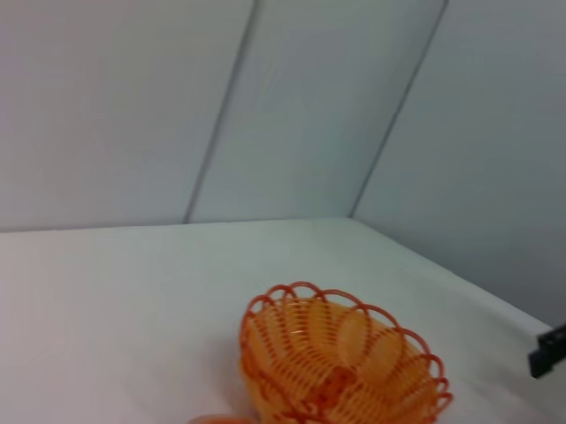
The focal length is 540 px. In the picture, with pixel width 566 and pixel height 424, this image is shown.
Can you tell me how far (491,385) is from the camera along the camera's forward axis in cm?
49.4

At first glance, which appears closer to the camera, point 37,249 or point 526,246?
point 37,249

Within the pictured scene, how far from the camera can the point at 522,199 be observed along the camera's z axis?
77.3 cm

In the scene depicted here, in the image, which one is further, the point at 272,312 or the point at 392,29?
the point at 392,29

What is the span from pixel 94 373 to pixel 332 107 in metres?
0.488

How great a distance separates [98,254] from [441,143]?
568mm

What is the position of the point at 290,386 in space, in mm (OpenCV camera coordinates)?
(8, 108, 339)

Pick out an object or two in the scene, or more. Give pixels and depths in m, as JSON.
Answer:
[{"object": "basket", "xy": [340, 362], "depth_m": 0.391}]

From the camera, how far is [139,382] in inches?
12.37

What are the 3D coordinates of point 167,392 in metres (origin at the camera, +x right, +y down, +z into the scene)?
(-0.064, 0.104, 0.316)

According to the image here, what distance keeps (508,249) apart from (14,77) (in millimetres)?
678

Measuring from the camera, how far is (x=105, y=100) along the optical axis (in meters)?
0.436

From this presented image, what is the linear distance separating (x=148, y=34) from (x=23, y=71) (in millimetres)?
105

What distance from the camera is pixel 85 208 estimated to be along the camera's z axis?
0.474 metres

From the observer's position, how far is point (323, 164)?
755 mm

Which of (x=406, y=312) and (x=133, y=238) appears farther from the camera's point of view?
(x=406, y=312)

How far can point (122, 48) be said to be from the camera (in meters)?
0.425

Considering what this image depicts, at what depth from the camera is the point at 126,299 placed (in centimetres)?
39.4
